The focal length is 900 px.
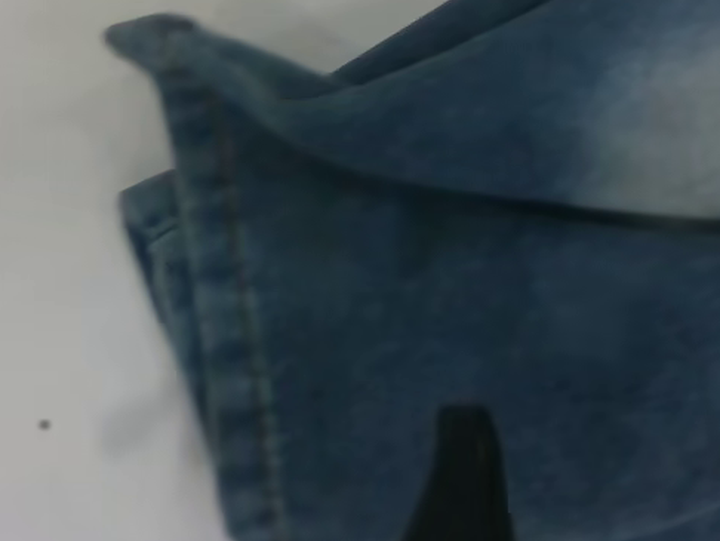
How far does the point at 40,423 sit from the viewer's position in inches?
10.21

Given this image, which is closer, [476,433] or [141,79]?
[476,433]

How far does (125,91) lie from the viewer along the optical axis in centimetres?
26.1

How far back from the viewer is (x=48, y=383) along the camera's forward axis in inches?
10.20

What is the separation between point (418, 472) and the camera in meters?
0.239

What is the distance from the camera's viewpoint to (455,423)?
119mm

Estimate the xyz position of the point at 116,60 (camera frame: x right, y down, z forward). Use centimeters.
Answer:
(-7.0, -6.0, 26.2)

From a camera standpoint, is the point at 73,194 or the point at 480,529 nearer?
the point at 480,529

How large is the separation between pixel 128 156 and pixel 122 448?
82mm

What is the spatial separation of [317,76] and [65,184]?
0.258 ft

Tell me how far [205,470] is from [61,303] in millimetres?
63

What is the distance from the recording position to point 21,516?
0.844 feet

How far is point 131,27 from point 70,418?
0.368 ft

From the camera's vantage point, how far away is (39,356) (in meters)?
0.260

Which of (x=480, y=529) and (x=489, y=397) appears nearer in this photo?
(x=480, y=529)

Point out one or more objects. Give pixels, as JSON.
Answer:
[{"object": "leg", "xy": [485, 312]}]

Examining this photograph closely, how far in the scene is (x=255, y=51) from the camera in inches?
10.07

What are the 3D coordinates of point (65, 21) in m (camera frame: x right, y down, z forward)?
(-0.085, -0.072, 0.266)
